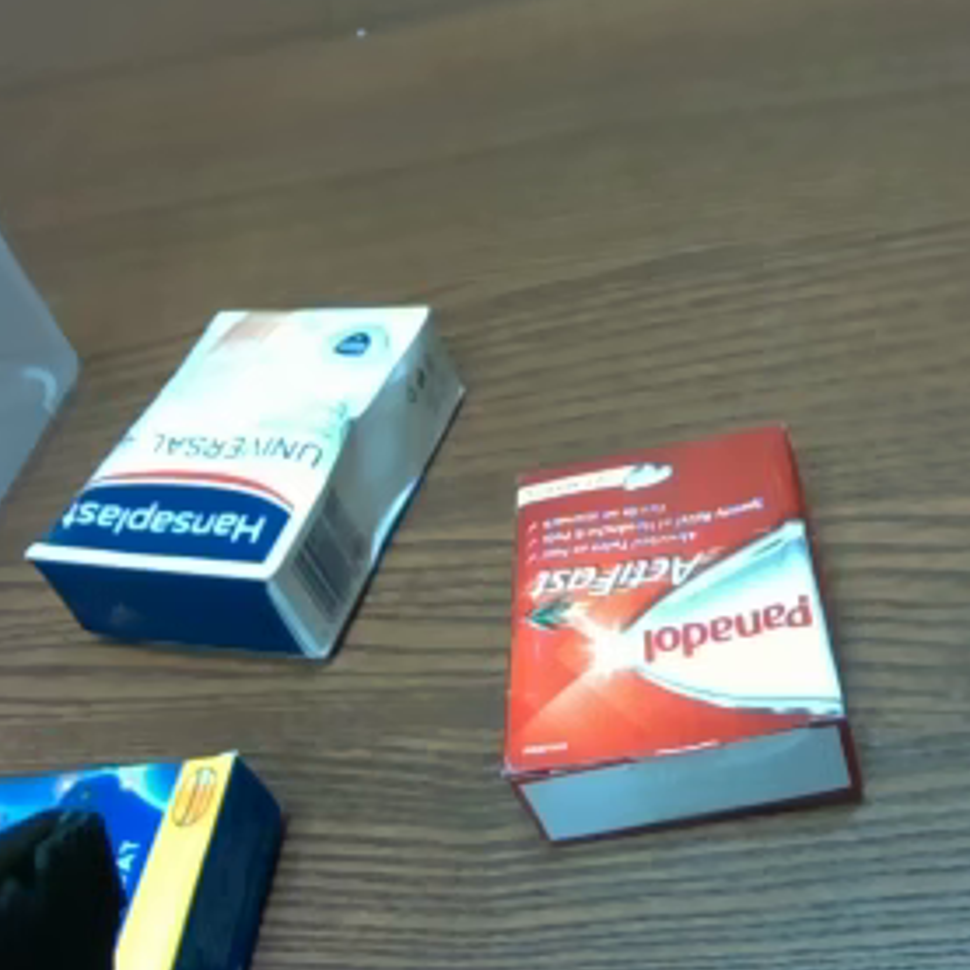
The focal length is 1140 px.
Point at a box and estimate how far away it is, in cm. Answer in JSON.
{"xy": [677, 705], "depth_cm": 23.2}
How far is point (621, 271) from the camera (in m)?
0.40
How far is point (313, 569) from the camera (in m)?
0.29
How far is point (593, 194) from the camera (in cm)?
44.0
